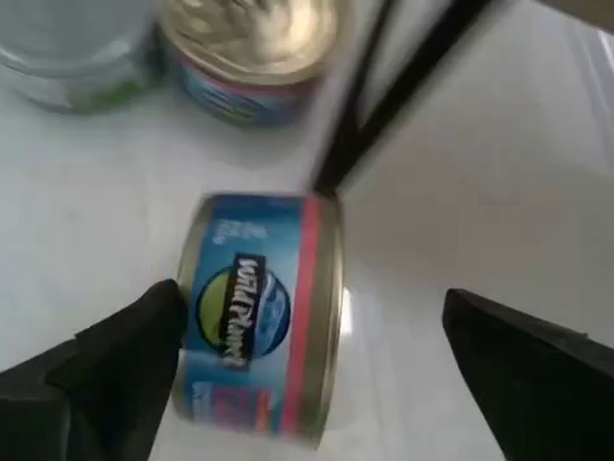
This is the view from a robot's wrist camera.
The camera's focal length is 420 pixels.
How much farther from the camera is point x=430, y=286 than point x=559, y=410? -> The camera's distance to point x=430, y=286 is greater than its distance to point x=559, y=410 by 0.135 m.
I need to know if point x=259, y=355 is closer than 0.2 m to the camera. Answer yes or no. -> Yes
closest to cam between point x=582, y=55 and point x=19, y=132? -> Depth-wise, of point x=582, y=55 and point x=19, y=132, the nearer is point x=19, y=132.
how far is it point x=430, y=286 to point x=210, y=436 -> The 3D distance between point x=430, y=286 and point x=210, y=436 comes to 0.123 m.
point x=210, y=436 further than 0.33 m from cam
Answer yes or no. -> No
